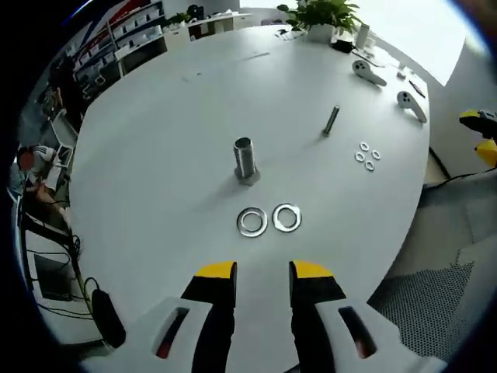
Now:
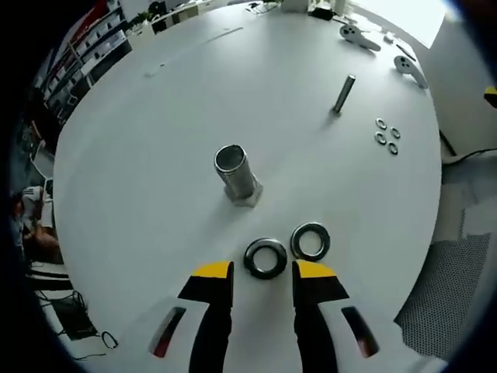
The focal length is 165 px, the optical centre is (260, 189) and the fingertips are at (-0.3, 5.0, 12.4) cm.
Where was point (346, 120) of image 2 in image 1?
[333, 140]
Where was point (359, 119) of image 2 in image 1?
[345, 140]
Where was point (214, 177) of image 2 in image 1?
[225, 162]
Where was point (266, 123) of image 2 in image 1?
[271, 133]
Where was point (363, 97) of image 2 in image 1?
[355, 124]
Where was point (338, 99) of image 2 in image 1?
[328, 123]
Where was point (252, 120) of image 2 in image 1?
[261, 129]
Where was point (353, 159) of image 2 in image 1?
[332, 169]
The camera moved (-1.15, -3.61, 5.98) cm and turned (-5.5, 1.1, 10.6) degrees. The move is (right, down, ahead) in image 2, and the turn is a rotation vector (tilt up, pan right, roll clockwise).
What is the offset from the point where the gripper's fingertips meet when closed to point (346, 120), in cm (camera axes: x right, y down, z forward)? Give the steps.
In image 1: (333, 140)
Lens distortion: too large to triangulate
Depth ≈ 16.9 cm
Right of the camera ≈ 10.6 cm
Down from the camera ≈ -8.5 cm
Offset = (right, down, depth) - fingertips = (10.6, -8.5, 16.9) - (-0.3, 5.0, 12.4) = (10.9, -13.5, 4.5) cm
Between the fingers? no
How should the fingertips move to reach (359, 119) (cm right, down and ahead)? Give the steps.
In image 1: (345, 140)
Lens distortion: too large to triangulate
Depth ≈ 17.0 cm
Right of the camera ≈ 12.7 cm
Down from the camera ≈ -9.0 cm
Offset = (right, down, depth) - fingertips = (12.7, -9.0, 17.0) - (-0.3, 5.0, 12.4) = (13.0, -14.0, 4.6) cm
Between the fingers? no
